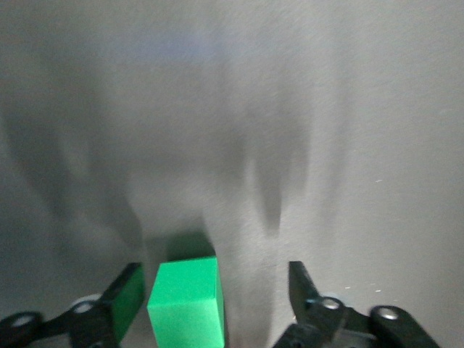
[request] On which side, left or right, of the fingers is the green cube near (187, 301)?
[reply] Left.
